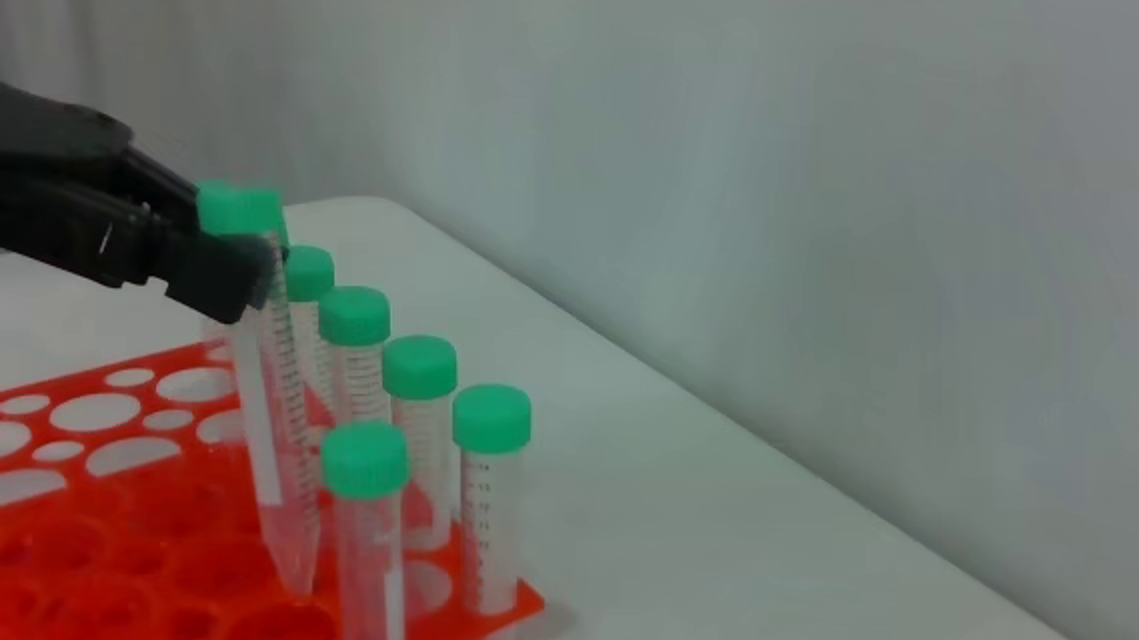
How wide must the gripper open to fit around the green cap at 491,413? -> 20 millimetres.
depth from camera for the green cap at 491,413 -> 304 millimetres.
